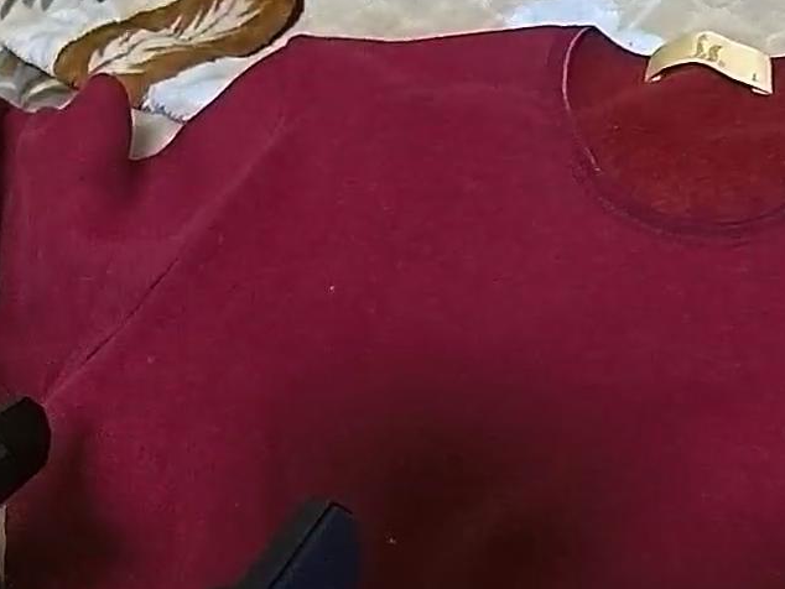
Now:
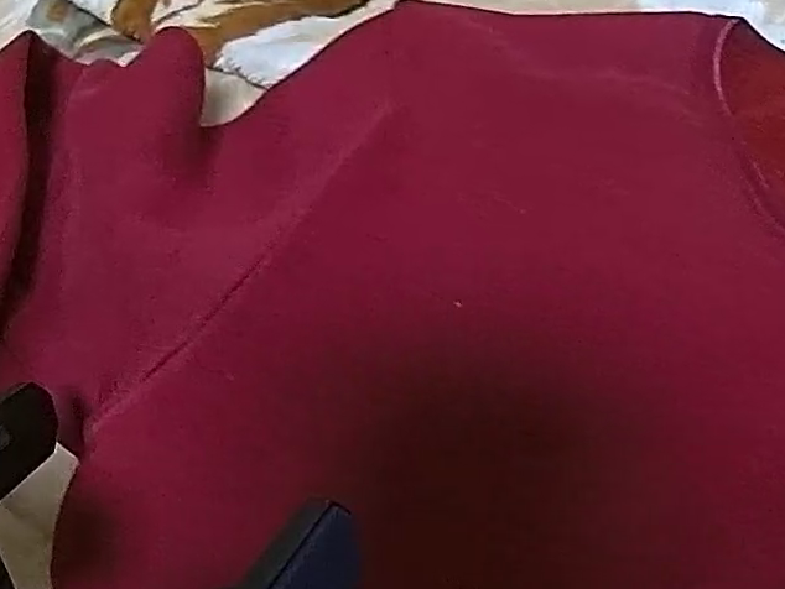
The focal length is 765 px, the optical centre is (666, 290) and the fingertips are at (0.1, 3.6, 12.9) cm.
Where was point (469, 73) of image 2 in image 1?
[351, 96]
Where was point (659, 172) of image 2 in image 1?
[499, 165]
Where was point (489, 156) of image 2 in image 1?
[360, 164]
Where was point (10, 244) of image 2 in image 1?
out of view
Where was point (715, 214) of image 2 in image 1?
[547, 197]
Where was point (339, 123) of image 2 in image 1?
[242, 147]
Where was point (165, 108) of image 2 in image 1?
[98, 145]
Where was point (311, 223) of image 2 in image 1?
[215, 232]
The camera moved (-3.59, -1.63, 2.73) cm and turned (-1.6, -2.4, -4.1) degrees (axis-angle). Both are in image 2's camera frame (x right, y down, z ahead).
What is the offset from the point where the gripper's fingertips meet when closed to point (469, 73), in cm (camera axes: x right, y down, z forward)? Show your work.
Same point in image 1: (351, 96)
Lens distortion: too large to triangulate
Depth by eye ≈ 22.2 cm
Right of the camera ≈ -6.0 cm
Down from the camera ≈ -6.7 cm
From the fingertips = (right, down, depth) - fingertips = (-6.0, -6.7, 22.2) - (0.1, 3.6, 12.9) = (-6.1, -10.3, 9.3) cm
Between the fingers? no
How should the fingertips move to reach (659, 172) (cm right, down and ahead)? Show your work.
Same point in image 1: (499, 165)
Lens distortion: small
Without the rotation = (499, 165) rotated by (1.6, 2.4, 4.1) degrees = (542, 134)
Disparity in x = 542 - 659 = -117 px
Pixels from centre = 542 - 666 = -124 px
Depth = (focal length × move right - pixels from centre × move ahead) / disparity = (765 × (-3.59) - (-124) × 2.73) / (-117) = (-2746.35 - (-338.52)) / (-117) = -2407.83 / (-117) = 20.6 cm
Right of the camera = (x - centre x) × depth / focal length = (659 - 666) × 20.6 / 765 = -0.2 cm
Down from the camera = (y - centre y) × depth / focal length = (172 - 290) × 20.6 / 765 = -3.2 cm
From the fingertips = (right, down, depth) - fingertips = (-0.2, -3.2, 20.6) - (0.1, 3.6, 12.9) = (-0.3, -6.8, 7.7) cm
Between the fingers? no
